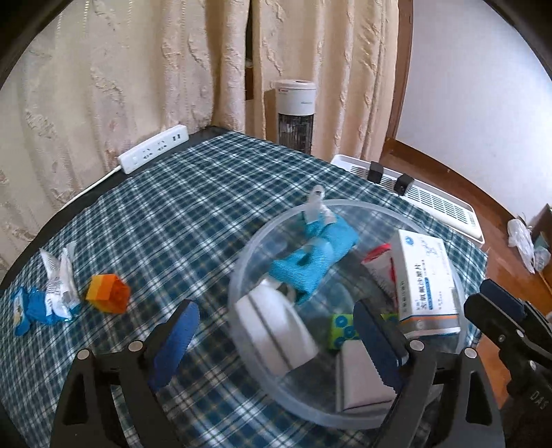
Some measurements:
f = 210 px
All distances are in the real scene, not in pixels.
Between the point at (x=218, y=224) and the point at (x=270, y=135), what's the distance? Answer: 464 mm
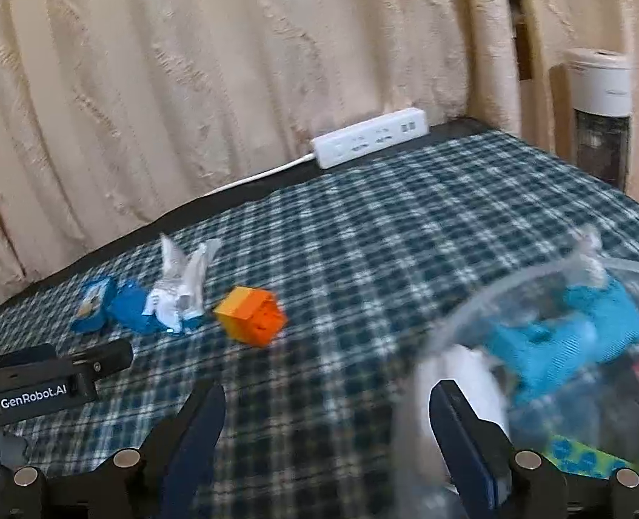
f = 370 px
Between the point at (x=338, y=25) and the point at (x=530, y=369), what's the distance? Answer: 517 mm
